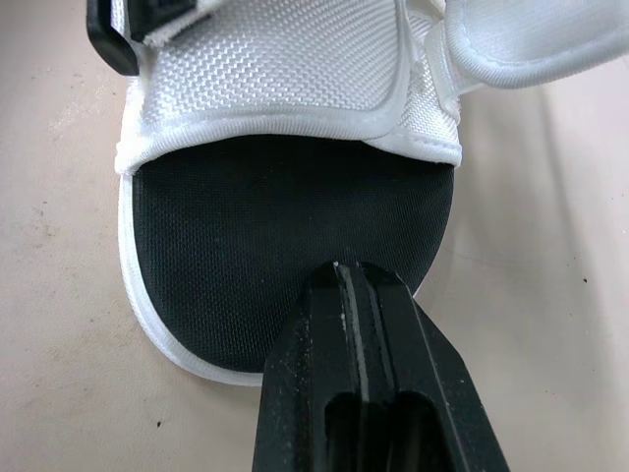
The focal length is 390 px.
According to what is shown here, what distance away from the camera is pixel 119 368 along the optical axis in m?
0.09

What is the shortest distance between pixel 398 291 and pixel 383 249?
0.04 meters

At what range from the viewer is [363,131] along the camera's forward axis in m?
0.10

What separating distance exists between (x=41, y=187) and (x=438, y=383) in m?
0.11

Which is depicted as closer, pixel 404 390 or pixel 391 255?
pixel 404 390

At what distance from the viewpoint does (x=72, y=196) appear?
0.10 m

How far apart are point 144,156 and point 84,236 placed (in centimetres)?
3.2

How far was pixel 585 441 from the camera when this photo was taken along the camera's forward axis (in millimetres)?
132

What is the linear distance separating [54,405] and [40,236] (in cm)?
4.1

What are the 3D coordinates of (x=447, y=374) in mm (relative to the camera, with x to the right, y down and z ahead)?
(21, 21, 59)

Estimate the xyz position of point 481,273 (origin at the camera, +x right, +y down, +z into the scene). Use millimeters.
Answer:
(63, 14, 146)

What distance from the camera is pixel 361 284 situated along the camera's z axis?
0.240 ft

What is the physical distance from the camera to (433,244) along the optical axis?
11.8cm

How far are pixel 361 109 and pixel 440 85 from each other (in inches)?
1.48

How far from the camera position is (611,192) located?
195 millimetres

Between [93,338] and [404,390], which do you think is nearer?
[404,390]

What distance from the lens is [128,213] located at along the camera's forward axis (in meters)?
0.09

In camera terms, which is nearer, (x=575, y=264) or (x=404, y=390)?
(x=404, y=390)

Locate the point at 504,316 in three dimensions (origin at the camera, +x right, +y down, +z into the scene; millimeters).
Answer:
(70, 30, 142)

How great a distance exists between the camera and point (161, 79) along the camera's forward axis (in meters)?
0.08

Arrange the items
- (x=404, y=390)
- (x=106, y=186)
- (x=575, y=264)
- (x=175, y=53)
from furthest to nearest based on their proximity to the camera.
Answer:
(x=575, y=264), (x=106, y=186), (x=175, y=53), (x=404, y=390)

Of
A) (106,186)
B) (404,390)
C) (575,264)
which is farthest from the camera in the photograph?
(575,264)
